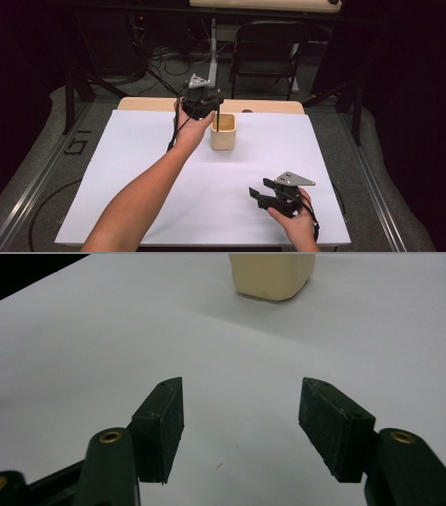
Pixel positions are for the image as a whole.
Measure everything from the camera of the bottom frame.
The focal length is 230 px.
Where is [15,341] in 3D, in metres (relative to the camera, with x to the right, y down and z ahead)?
(-0.287, -0.054, 0.314)

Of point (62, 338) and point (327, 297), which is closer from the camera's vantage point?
point (327, 297)

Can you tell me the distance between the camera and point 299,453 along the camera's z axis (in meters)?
0.15

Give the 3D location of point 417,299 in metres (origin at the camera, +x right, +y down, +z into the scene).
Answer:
(0.198, -0.082, 0.230)

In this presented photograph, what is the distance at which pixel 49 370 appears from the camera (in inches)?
10.28

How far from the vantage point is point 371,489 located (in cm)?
6.8

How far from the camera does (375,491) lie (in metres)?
0.07

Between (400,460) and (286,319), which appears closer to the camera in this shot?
(400,460)

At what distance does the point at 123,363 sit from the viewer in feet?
0.81

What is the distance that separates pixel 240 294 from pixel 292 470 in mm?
226

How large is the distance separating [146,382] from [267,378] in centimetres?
11.5

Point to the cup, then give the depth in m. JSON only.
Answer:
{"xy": [273, 272], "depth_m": 0.235}

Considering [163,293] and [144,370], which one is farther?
[163,293]

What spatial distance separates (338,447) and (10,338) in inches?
16.79

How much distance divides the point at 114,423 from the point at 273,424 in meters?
0.13

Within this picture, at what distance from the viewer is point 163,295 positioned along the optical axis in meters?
0.33

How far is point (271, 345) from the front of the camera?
22.5cm

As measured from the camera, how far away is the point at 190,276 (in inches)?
13.95
